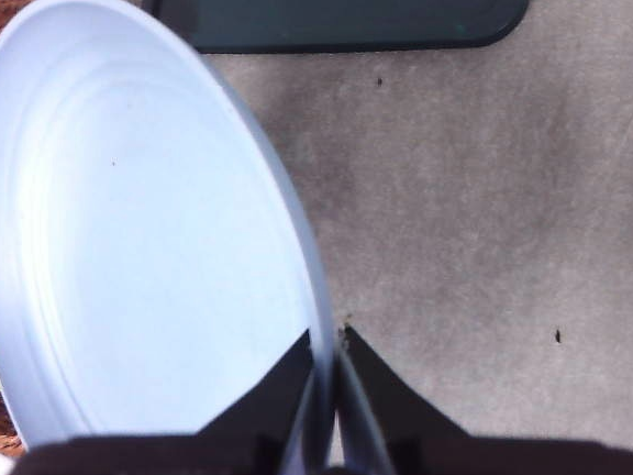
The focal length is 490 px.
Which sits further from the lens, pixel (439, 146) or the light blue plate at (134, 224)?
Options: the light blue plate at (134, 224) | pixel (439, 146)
pixel (439, 146)
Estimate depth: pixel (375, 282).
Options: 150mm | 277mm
277mm
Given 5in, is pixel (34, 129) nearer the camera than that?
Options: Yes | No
No
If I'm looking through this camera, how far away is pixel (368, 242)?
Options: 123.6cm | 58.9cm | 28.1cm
28.1cm
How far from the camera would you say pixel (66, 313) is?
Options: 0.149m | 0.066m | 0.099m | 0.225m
0.225m
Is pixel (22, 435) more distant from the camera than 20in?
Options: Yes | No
No
